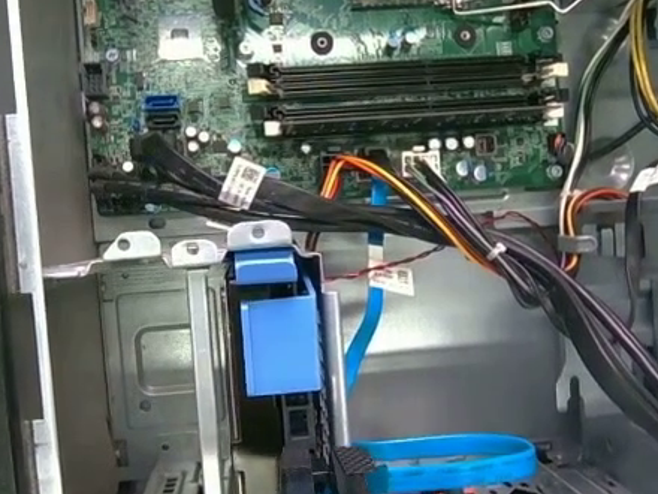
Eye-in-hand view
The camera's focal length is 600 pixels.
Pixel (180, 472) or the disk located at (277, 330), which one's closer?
The disk located at (277, 330)
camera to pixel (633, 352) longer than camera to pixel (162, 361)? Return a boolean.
False
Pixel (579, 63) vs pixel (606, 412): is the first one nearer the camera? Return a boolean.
False
